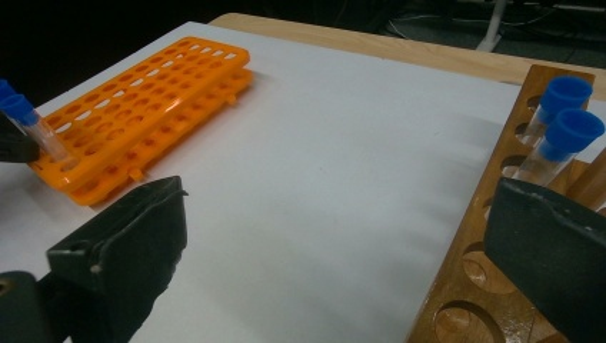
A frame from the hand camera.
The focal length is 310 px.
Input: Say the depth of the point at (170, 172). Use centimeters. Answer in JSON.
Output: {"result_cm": 31.7}
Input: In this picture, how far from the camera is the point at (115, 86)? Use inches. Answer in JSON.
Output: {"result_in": 14.2}
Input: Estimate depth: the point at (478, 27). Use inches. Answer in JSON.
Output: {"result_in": 64.7}
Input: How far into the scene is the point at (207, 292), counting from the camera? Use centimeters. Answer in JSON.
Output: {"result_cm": 22.7}
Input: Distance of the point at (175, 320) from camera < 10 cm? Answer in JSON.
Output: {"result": false}
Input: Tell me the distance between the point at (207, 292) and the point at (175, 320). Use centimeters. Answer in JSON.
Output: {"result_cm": 2.8}
